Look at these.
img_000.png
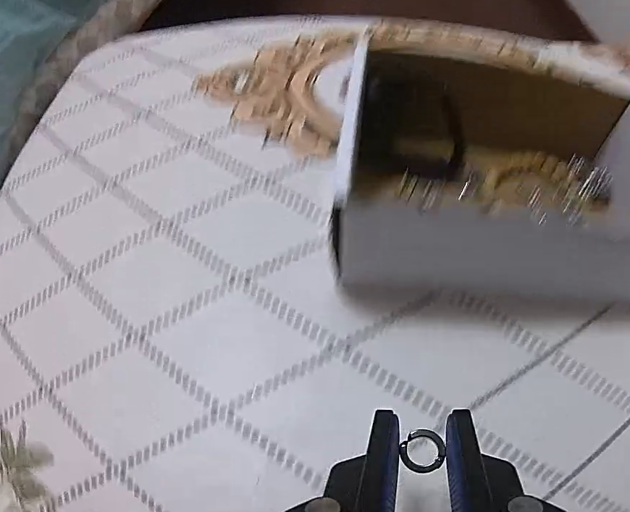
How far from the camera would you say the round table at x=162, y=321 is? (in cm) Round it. 22 centimetres.
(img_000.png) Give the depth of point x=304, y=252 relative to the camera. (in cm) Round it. 24 centimetres.
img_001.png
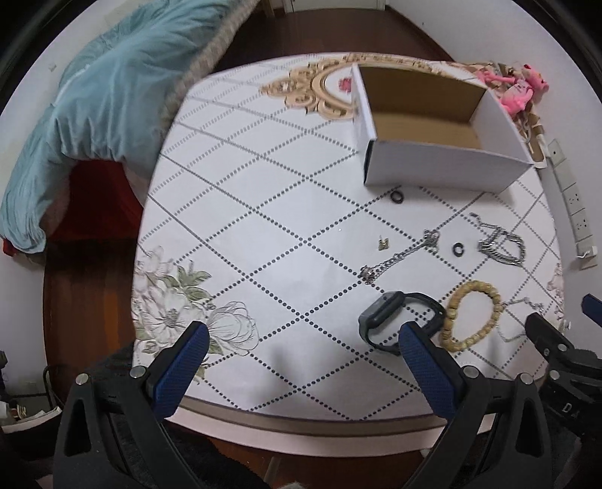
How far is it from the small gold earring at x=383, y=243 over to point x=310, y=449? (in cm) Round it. 21 centimetres.
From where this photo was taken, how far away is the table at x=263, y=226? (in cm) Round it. 22 centimetres.
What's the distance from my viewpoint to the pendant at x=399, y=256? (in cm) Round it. 20 centimetres.
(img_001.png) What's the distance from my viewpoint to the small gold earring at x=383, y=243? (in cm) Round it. 20 centimetres.
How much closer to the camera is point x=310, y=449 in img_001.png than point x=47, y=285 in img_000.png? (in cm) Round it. 7 centimetres.
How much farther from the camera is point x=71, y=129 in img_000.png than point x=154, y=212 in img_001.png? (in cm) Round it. 7 centimetres.
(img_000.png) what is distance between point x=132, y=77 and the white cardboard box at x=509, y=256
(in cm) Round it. 34 centimetres.
